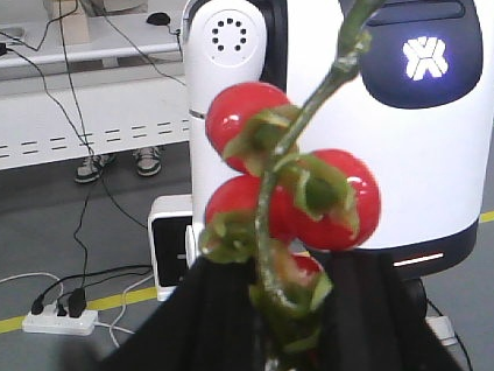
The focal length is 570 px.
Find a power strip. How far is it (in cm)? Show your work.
Position in the image: (46, 323)
Edge pixels: (25, 317), (97, 321)
Apparent size = sqrt((97 - 25)**2 + (321 - 317)**2) = 72 px
Physical size ~ 22.8 cm
Depth = focal length * physical size / apparent size = 570 * 22.8 / 72 = 180.5 cm
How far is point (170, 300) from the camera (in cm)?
10.4
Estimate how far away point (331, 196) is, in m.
0.108
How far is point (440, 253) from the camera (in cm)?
78.2
